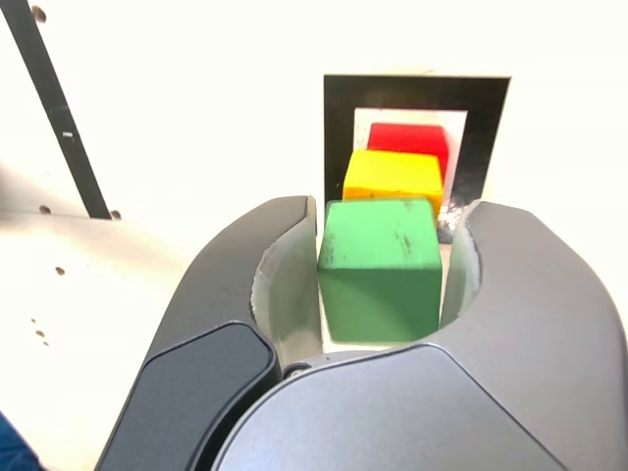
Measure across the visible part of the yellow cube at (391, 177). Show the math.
True span ≈ 4.1 cm
Edges: (349, 168), (441, 189)
Span in the image = √((441 - 349)² + (189 - 168)²) = 94 px
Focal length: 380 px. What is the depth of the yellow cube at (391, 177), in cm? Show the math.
Depth = focal length · true span / span in the image = 380 · 4.1 / 94 = 16.6 cm
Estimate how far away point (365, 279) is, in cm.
11.8
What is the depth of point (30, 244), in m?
0.33
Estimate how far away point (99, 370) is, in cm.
43.0
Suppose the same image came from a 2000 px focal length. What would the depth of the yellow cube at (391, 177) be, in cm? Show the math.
Depth = focal length · true span / span in the image = 2000 · 4.1 / 94 = 87.2 cm
